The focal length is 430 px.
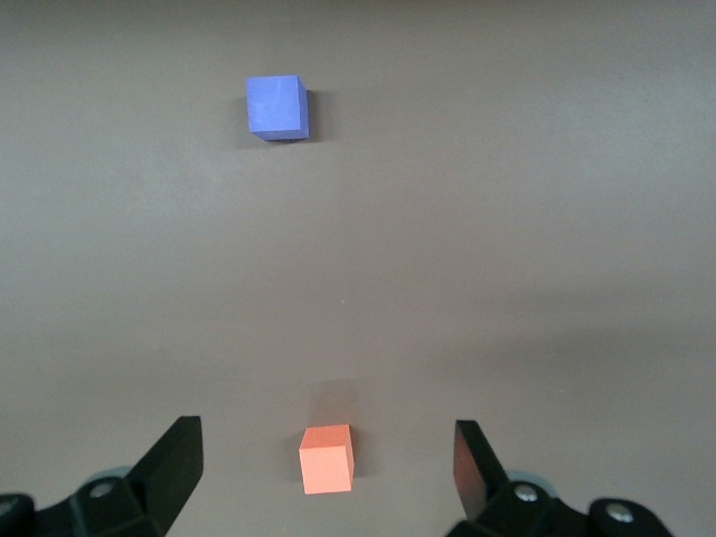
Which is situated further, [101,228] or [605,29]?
[101,228]

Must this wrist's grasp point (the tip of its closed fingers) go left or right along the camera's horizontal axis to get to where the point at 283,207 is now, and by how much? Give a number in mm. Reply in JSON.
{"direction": "left", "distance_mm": 90}

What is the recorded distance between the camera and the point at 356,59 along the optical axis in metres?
0.539

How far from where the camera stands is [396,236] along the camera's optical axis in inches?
22.31

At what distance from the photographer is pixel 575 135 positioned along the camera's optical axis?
54.1 centimetres

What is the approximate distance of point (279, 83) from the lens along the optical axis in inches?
19.22

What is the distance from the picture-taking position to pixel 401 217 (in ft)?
1.847

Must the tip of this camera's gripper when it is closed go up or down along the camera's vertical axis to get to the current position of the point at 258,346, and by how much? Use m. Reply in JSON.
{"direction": "down", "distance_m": 0.044}

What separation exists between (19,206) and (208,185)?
0.864ft

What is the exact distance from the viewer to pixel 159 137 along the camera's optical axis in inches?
22.07

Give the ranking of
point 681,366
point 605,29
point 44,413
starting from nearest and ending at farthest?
point 605,29 < point 681,366 < point 44,413

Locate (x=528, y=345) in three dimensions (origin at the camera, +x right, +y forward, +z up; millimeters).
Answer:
(225, 579, -100)

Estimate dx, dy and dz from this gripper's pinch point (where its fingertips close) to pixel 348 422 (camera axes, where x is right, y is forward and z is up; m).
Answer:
(-0.006, 0.440, -0.153)

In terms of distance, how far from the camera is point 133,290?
1.934 feet

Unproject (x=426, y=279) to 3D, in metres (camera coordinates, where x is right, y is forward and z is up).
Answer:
(0.087, 0.572, -0.012)

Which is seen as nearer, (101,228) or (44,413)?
(101,228)

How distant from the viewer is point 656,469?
0.596 meters

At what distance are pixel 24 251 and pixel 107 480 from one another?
62.0cm

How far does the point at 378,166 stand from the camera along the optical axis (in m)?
0.555

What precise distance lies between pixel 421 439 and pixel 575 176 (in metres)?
0.407

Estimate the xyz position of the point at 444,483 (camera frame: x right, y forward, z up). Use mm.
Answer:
(119, 611, -303)

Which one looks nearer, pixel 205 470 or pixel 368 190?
pixel 368 190

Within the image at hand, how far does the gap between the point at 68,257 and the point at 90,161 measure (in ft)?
0.442

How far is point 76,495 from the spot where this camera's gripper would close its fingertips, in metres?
0.083

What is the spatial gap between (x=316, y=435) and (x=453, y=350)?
0.220 meters

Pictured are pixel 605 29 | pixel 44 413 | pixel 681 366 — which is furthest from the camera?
pixel 44 413

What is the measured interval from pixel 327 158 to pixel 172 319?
0.997 feet
